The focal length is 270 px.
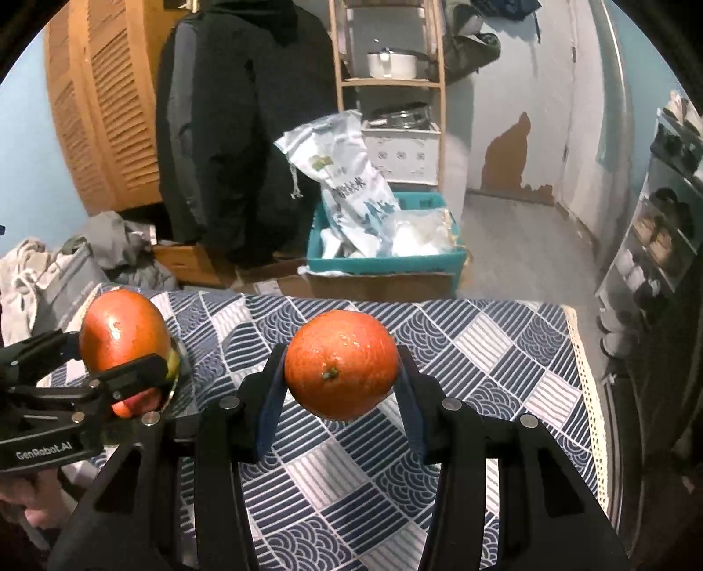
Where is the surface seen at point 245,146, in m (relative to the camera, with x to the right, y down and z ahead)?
(-0.221, -0.323, 0.549)

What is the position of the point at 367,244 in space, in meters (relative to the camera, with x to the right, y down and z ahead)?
(0.064, -0.090, 0.612)

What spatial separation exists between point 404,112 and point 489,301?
0.642m

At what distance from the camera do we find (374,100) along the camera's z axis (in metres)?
0.802

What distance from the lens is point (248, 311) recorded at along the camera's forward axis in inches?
16.81

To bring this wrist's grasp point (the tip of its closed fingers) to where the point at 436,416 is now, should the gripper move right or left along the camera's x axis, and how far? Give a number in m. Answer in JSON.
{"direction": "right", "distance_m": 0.028}

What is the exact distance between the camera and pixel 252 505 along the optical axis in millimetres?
228

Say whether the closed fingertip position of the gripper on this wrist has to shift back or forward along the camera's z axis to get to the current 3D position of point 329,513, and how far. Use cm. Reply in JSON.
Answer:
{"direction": "forward", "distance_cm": 9.5}

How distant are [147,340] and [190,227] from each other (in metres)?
0.711

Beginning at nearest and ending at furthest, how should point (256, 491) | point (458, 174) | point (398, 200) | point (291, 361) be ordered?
point (291, 361)
point (256, 491)
point (398, 200)
point (458, 174)

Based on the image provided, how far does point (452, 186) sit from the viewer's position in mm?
1038

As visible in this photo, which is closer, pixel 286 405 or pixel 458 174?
pixel 286 405

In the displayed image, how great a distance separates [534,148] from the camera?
45.84 inches

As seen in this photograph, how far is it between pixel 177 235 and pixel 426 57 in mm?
959

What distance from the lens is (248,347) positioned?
15.32 inches

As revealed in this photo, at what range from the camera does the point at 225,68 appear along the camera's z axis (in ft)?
1.443

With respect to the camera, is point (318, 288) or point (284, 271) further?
point (284, 271)

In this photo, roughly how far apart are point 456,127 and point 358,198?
64.3 centimetres

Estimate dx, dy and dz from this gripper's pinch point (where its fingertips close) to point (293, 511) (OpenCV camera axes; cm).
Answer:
(-5.4, 22.3, 9.6)

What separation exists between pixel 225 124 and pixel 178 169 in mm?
198

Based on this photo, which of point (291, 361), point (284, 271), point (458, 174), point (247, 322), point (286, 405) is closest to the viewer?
point (291, 361)

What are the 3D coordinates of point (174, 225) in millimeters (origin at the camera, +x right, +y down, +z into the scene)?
(-513, -183, 715)

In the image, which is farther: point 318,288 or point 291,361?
point 318,288

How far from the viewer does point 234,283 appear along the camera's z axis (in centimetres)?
106.7

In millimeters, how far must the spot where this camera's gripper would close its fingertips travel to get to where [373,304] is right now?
294

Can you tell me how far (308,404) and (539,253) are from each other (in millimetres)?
1385

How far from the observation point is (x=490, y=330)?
1.213ft
